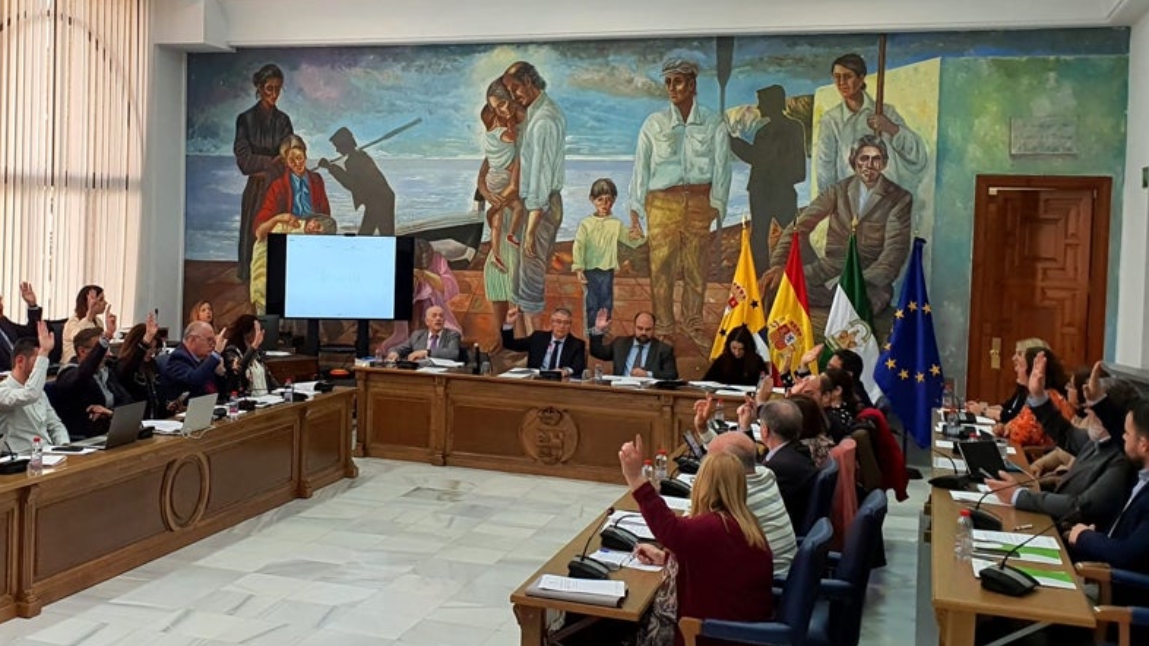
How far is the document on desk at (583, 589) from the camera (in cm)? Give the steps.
Endpoints: (532, 582), (626, 594)
Actual size ~ 36.7 cm
Size in the image = sqrt((626 - 532)**2 + (594 - 582)**2) = 95 px
Focal length ~ 1250 px
Distance = focal length * actual size / size in the image = 1250 * 36.7 / 95 = 482.9 cm
